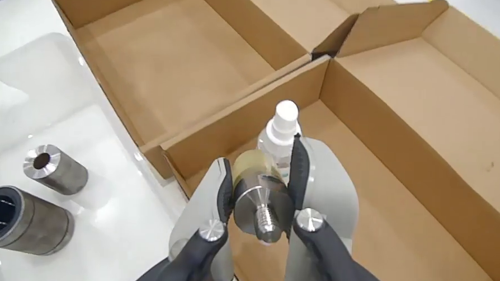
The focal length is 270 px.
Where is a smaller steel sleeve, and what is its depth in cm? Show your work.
Pixel: (56, 170)
Edge pixels: (47, 186), (64, 152)
Size in the image = sqrt((64 - 47)^2 + (186 - 152)^2) = 38 px
True size ≈ 3.8 cm
Depth = focal length * true size / size in the image = 270 * 3.8 / 38 = 27.0 cm
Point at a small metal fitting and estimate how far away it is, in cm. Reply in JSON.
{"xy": [256, 200], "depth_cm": 10.9}
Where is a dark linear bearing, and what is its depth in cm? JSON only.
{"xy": [22, 223], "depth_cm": 21.3}
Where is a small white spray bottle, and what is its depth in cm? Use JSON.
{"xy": [282, 133], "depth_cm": 18.8}
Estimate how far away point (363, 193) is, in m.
0.30
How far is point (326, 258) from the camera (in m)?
0.08
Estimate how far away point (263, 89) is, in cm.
27.8
